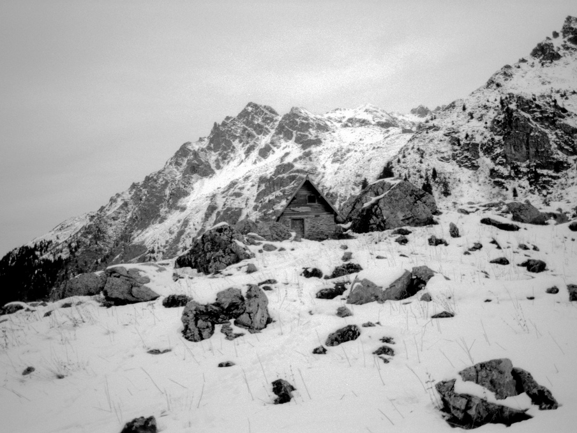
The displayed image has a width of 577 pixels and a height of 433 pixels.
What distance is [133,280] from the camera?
30.9ft

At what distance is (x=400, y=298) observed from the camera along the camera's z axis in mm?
7432

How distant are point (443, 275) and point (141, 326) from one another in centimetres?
772

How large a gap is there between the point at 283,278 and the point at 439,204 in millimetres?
53253

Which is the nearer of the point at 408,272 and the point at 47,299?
the point at 408,272

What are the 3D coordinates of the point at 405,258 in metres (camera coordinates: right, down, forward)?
(3.92, 1.43, 10.19)

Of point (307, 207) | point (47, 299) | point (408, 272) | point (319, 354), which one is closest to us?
point (319, 354)

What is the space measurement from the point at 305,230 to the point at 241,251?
1310cm

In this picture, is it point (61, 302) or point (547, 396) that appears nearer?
point (547, 396)

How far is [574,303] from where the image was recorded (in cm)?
613

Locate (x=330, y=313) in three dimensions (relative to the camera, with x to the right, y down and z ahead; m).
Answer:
(0.97, 2.26, 7.04)

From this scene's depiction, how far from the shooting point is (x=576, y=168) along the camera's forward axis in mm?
57321

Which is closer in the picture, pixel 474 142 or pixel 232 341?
pixel 232 341

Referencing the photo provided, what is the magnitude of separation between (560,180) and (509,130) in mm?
16724

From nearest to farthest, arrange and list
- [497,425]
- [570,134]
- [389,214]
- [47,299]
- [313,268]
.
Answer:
1. [497,425]
2. [313,268]
3. [47,299]
4. [389,214]
5. [570,134]

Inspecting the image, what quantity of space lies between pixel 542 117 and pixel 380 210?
7568 cm

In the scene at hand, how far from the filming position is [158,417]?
4171mm

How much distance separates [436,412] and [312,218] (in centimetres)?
2255

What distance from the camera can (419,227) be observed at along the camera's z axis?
1497 cm

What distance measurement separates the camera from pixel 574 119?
2589 inches

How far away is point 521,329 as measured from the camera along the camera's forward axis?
208 inches

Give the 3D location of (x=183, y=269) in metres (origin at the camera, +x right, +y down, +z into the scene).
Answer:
(-4.33, 2.18, 12.43)

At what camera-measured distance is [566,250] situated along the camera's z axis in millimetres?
10520
